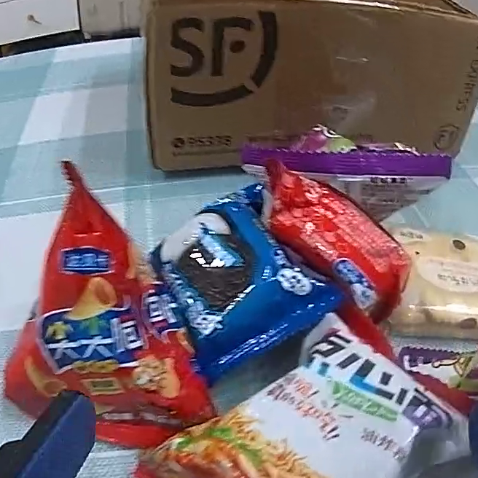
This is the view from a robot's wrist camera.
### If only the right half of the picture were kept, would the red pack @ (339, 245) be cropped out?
No.

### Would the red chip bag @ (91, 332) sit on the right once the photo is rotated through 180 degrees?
Yes.

